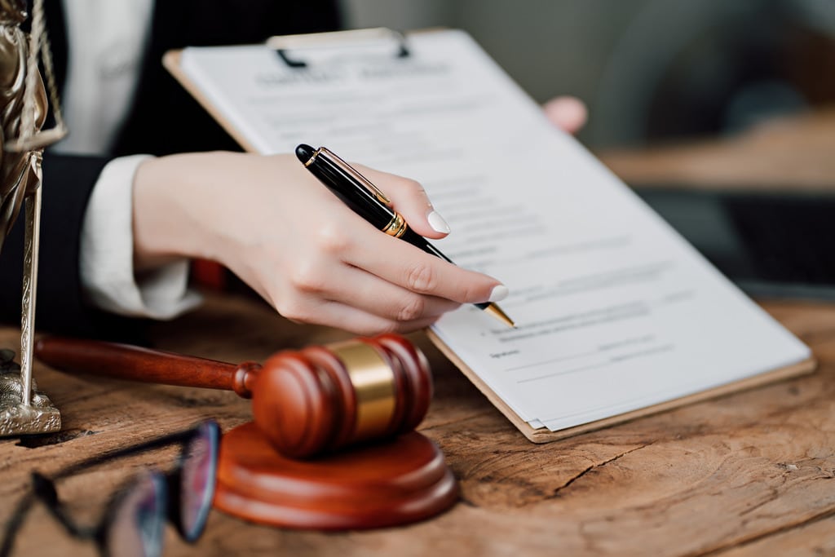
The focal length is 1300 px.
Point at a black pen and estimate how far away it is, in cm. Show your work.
Location: (371, 205)
Endpoints: (299, 145), (514, 325)
Apparent size = √((514 - 299)² + (325 - 145)²) = 280 px
Physical size ≈ 12.0 cm
Depth = focal length × physical size / apparent size = 1300 × 12.0 / 280 = 55.7 cm
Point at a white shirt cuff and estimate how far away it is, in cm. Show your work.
Location: (117, 253)
Endpoints: (99, 176), (149, 316)
Apparent size = √((149 - 99)² + (316 - 176)²) = 149 px
Physical size ≈ 7.4 cm
Depth = focal length × physical size / apparent size = 1300 × 7.4 / 149 = 64.6 cm
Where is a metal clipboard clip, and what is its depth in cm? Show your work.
Location: (335, 38)
Endpoints: (268, 45), (405, 37)
Apparent size = √((405 - 268)² + (45 - 37)²) = 137 px
Physical size ≈ 7.7 cm
Depth = focal length × physical size / apparent size = 1300 × 7.7 / 137 = 73.1 cm
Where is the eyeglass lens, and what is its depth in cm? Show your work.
Location: (198, 480)
Endpoints: (189, 541), (205, 424)
Apparent size = √((205 - 189)² + (541 - 424)²) = 118 px
Physical size ≈ 4.3 cm
Depth = focal length × physical size / apparent size = 1300 × 4.3 / 118 = 47.4 cm
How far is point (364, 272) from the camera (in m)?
0.569
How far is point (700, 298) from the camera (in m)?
0.677
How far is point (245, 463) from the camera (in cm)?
49.4
